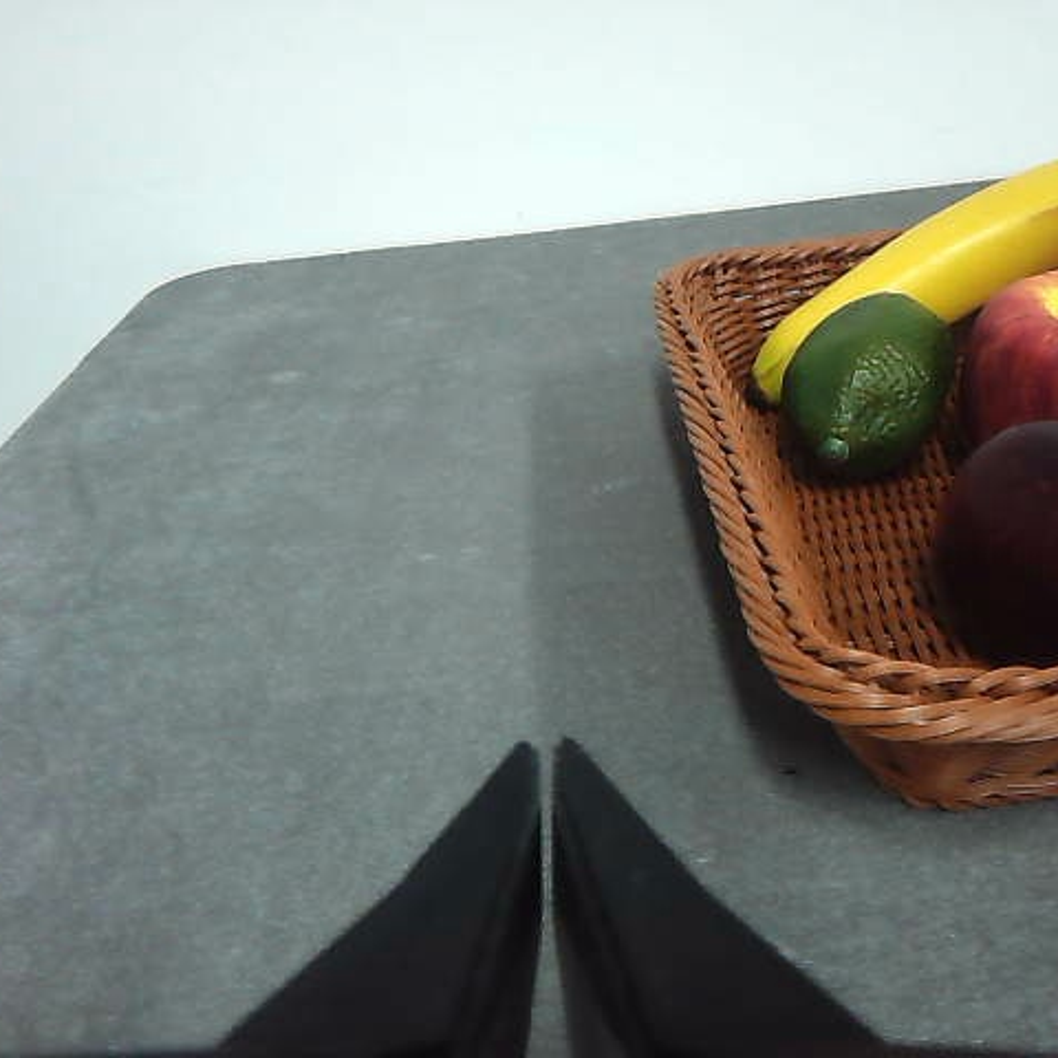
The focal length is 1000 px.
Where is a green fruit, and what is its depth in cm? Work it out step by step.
Location: (867, 384)
Opposite edges: (806, 338), (928, 429)
Apparent span = sqrt((928 - 806)**2 + (429 - 338)**2) = 152 px
Real span ~ 5.3 cm
Distance = focal length * real span / apparent span = 1000 * 5.3 / 152 = 34.9 cm
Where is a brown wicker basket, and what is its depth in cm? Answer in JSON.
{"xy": [827, 560], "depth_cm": 33.1}
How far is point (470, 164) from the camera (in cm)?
67.9
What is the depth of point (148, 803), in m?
0.285
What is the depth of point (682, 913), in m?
0.082
